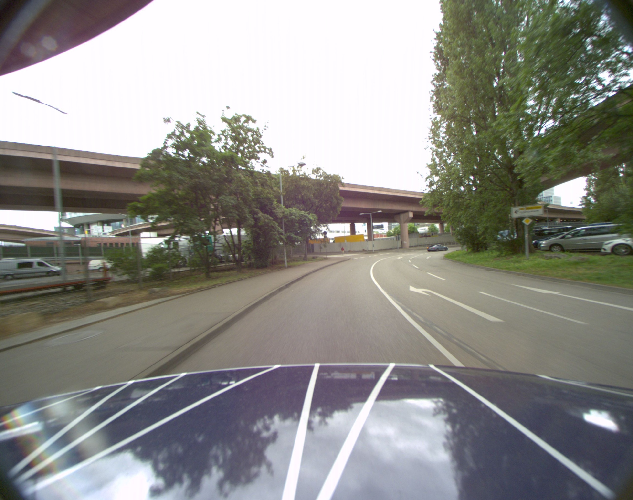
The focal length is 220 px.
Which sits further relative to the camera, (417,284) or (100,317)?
(417,284)

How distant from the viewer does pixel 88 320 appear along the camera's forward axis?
576cm

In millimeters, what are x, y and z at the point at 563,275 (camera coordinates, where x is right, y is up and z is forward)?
(10343, -958, 9376)

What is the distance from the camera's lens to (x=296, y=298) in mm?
7820

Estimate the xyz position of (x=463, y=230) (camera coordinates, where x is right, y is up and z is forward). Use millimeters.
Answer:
(16815, 2546, 25600)

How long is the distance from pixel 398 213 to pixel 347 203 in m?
20.5

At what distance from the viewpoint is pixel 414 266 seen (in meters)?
17.7

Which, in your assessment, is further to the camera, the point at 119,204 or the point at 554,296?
the point at 119,204

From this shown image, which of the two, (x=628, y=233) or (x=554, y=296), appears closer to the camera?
(x=554, y=296)

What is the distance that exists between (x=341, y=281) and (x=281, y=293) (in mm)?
3614

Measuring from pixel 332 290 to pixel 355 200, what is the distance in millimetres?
45021

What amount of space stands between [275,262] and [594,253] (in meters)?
24.0

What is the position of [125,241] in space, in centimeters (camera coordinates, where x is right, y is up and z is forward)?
(-5972, 345, 6888)

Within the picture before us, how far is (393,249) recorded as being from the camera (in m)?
53.2

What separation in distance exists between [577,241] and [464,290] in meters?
14.0

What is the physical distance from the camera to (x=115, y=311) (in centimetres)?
645

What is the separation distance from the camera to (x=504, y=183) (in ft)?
51.7

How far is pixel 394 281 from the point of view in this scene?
10.8 meters

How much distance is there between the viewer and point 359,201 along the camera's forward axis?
51738 mm

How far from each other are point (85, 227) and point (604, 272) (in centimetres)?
6353

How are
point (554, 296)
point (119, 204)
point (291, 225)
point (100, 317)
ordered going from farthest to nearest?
point (119, 204) > point (291, 225) > point (554, 296) > point (100, 317)

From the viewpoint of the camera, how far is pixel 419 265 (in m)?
18.5

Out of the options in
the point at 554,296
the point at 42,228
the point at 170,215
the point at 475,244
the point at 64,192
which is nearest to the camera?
the point at 554,296
